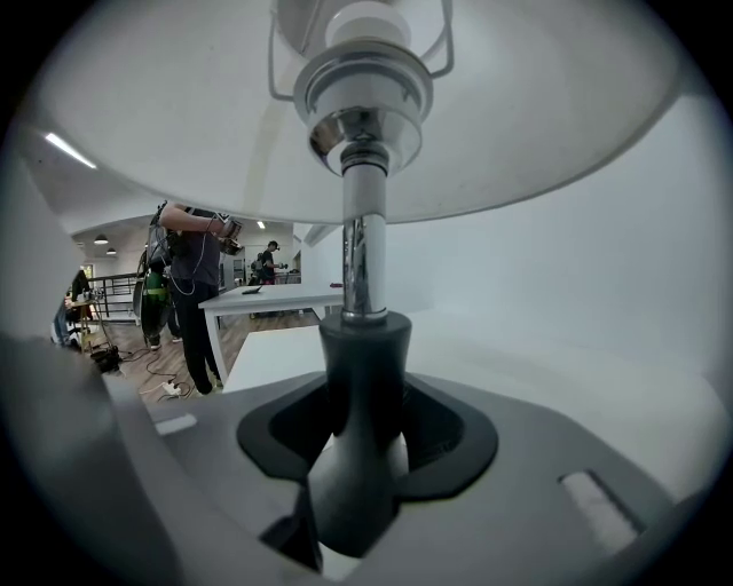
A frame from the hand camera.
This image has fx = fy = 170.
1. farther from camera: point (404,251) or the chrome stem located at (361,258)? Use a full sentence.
Measured from the camera, the farther of point (404,251) and the chrome stem located at (361,258) is point (404,251).
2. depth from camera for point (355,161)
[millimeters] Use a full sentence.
Point (355,161) has a depth from the camera of 73 mm.
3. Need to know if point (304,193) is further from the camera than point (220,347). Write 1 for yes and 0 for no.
0
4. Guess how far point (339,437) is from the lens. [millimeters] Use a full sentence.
In camera coordinates, point (339,437) has a depth of 82 mm.
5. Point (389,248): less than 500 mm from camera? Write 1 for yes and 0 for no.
0
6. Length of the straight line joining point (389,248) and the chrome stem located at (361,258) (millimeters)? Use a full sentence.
The straight-line distance between point (389,248) and the chrome stem located at (361,258) is 800 mm.
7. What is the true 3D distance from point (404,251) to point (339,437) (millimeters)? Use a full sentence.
The segment joining point (404,251) and point (339,437) has a length of 727 mm.
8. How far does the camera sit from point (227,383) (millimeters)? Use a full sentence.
Along the camera's viewing axis, point (227,383) is 185 mm out.
